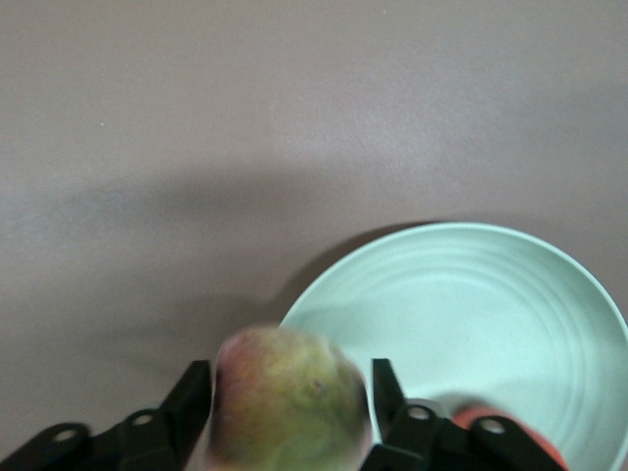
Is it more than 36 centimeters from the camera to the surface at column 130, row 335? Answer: Nope
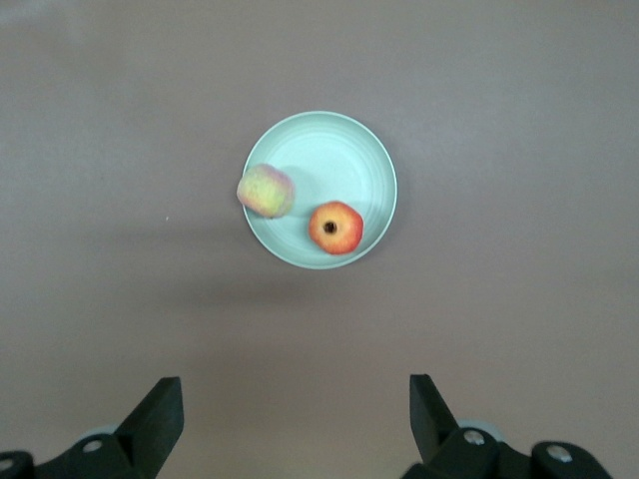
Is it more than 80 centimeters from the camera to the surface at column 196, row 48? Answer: Nope
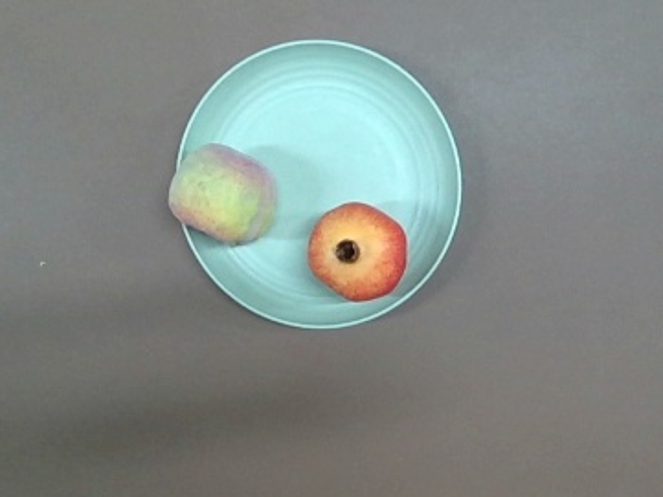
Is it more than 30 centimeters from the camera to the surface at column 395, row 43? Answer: Yep
